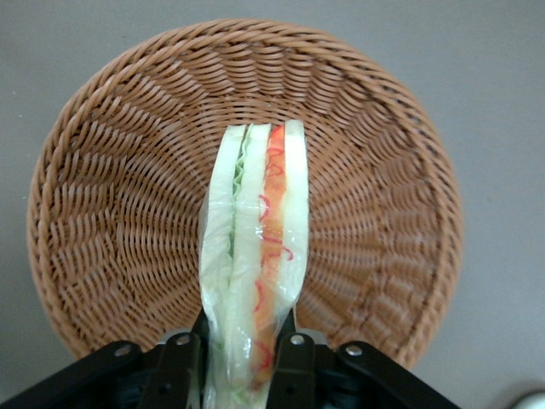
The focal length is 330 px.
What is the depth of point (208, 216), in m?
0.15
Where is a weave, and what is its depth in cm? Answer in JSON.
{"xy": [110, 214], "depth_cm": 26.3}
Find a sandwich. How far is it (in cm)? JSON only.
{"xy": [255, 247], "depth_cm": 14.4}
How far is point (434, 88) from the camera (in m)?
0.26
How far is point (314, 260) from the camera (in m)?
0.27
